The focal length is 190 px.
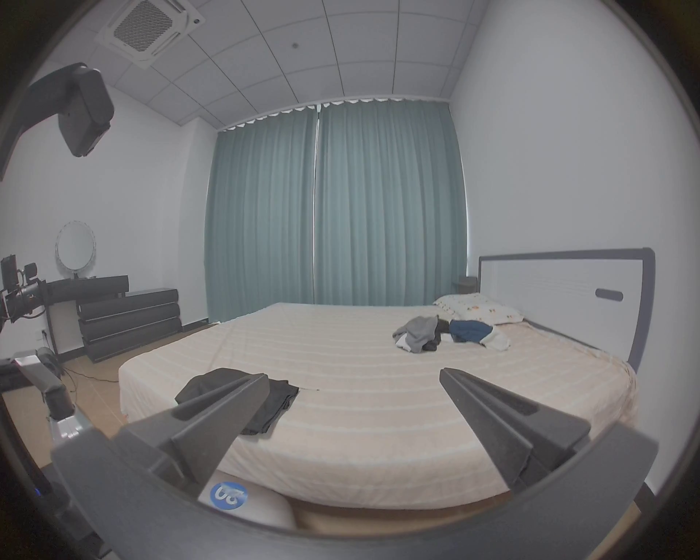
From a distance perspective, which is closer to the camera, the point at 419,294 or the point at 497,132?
the point at 497,132

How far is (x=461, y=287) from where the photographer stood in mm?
1836

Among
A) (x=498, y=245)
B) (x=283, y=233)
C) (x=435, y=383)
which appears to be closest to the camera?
(x=435, y=383)

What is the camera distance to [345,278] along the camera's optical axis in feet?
6.652

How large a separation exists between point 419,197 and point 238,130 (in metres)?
2.730

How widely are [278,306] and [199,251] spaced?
157.6cm

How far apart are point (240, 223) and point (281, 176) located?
2.557 feet

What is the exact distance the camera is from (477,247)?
1641mm

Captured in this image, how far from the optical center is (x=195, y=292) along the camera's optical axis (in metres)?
2.083

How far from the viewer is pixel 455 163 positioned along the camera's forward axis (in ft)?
5.804

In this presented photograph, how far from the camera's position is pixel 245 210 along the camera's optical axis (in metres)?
2.116

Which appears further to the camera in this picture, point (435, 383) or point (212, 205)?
point (212, 205)

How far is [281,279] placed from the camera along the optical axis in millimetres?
2111

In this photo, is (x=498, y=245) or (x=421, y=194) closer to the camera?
(x=498, y=245)

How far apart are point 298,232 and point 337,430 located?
6.466ft

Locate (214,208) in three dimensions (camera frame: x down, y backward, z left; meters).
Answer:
(-1.001, -2.181, 1.866)

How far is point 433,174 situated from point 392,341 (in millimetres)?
1893

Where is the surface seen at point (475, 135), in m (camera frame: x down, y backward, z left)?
(-1.434, -1.344, -1.246)

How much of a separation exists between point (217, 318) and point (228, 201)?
1609 millimetres

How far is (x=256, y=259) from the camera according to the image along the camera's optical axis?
7.008 ft

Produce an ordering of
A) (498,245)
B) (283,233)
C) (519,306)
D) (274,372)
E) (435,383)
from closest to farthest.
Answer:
(435,383) < (274,372) < (519,306) < (498,245) < (283,233)

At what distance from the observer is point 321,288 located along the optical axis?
6.777ft

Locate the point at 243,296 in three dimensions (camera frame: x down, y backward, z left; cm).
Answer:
(19.3, -220.4, 134.0)
